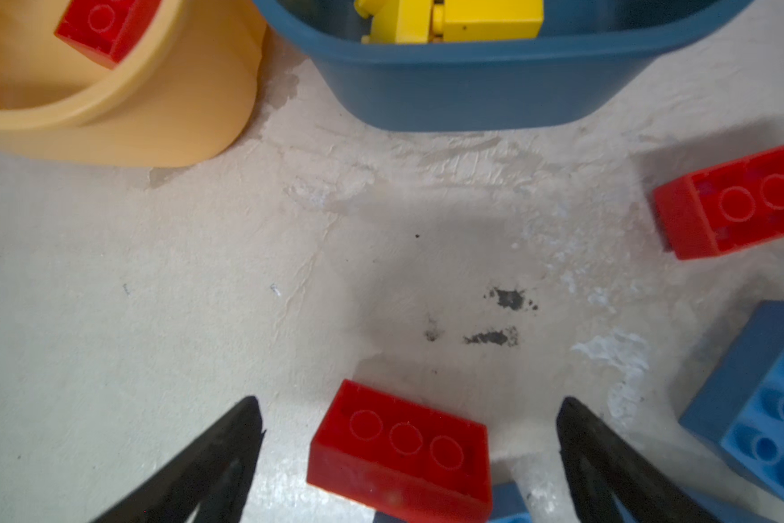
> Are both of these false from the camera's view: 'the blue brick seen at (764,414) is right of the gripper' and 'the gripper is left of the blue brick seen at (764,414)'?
no
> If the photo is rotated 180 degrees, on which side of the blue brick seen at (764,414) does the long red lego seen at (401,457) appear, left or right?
right
